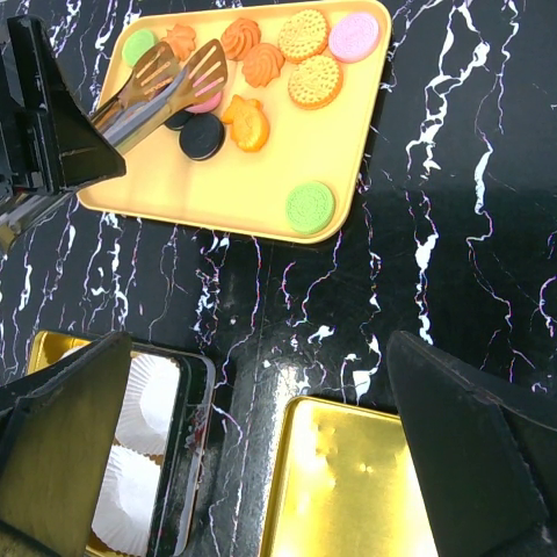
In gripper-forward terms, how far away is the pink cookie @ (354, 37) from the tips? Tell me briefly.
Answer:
About 33.1 cm, forward only.
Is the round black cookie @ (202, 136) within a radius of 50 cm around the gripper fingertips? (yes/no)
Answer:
yes
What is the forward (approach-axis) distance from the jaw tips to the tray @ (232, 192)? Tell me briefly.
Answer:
Approx. 25.6 cm.
